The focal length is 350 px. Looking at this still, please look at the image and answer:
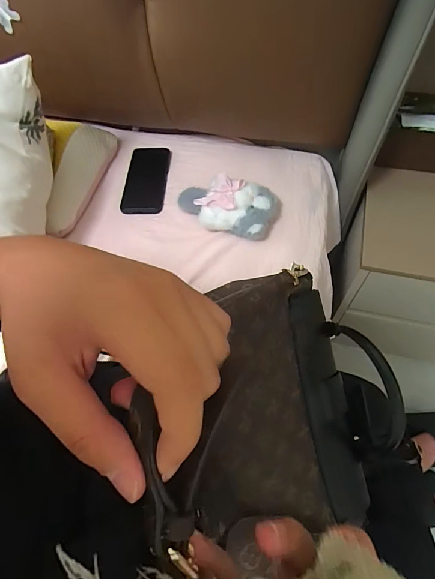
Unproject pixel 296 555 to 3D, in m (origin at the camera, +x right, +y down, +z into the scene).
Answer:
(0.036, 0.120, 0.166)

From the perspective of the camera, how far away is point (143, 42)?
0.55m

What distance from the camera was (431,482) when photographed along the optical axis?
82.2 cm

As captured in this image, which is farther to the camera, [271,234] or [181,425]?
[271,234]

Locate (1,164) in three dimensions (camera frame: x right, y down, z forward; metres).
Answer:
(-0.303, -0.179, 0.491)

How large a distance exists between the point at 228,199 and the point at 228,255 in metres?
0.09

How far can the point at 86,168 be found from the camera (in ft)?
2.19

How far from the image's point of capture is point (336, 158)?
72.2cm

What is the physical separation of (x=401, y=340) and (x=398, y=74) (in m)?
0.65

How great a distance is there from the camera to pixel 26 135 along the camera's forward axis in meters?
0.52

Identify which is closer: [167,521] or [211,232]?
[167,521]

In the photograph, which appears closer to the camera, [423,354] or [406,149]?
[406,149]

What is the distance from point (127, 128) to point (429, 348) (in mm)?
918

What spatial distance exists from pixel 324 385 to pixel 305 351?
1.78 inches

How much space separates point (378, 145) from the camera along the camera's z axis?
0.60 m

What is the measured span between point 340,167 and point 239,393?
0.55m

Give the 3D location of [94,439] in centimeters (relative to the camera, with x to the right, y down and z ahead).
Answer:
(-4.8, 5.9, 14.4)

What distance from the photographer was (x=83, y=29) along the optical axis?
529 millimetres

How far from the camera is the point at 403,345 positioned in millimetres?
920

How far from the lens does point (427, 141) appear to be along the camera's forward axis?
66.1cm

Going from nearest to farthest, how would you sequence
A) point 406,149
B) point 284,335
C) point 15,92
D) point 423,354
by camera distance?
point 284,335
point 15,92
point 406,149
point 423,354

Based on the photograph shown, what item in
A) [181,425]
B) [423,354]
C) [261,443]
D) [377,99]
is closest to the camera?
[181,425]

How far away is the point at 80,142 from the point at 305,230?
46.0 centimetres
